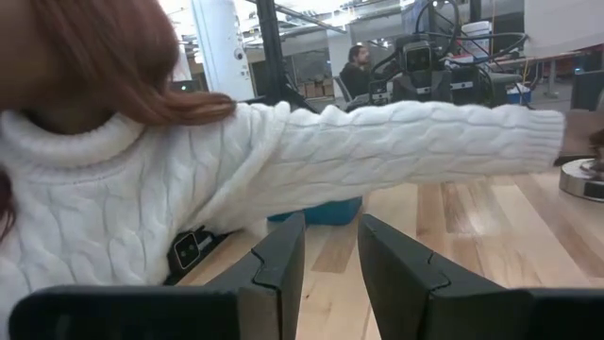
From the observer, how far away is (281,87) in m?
0.78

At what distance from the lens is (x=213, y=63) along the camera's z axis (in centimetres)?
348.4

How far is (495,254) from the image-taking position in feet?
1.29

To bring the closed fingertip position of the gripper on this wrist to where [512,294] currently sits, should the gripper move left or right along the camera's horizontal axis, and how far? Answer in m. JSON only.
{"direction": "right", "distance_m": 0.016}

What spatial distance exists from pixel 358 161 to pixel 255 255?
0.33 meters

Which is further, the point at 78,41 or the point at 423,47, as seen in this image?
the point at 423,47

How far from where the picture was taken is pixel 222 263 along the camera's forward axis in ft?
1.55

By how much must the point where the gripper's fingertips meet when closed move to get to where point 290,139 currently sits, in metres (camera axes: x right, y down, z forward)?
(-0.029, -0.060, 0.285)

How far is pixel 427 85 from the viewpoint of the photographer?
1.688ft

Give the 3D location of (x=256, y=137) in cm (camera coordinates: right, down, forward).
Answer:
(-6.0, -4.3, 38.7)

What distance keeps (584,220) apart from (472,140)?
0.738ft

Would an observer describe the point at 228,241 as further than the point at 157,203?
Yes

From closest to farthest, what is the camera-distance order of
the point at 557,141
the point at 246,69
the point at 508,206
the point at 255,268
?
the point at 255,268 < the point at 557,141 < the point at 508,206 < the point at 246,69

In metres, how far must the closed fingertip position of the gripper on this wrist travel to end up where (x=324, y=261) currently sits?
0.35

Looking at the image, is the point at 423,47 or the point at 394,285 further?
the point at 423,47

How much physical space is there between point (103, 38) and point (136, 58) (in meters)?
0.03

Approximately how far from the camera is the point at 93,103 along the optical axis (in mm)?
313

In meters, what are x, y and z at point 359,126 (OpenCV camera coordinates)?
(0.070, -0.058, 0.391)

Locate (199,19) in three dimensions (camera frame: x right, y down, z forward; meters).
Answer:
(-1.144, -1.663, 3.338)

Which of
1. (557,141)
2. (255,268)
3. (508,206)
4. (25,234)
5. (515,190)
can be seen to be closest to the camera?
(255,268)

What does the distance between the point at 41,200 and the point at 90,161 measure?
57mm

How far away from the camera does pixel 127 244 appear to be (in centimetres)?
34.7

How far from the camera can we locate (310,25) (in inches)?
171.49

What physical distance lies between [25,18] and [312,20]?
456.1cm

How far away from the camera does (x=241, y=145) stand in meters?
0.39

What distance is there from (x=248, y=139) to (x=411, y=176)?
0.705 ft

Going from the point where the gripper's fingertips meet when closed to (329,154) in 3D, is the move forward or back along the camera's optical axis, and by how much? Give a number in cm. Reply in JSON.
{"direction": "forward", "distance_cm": 28.5}
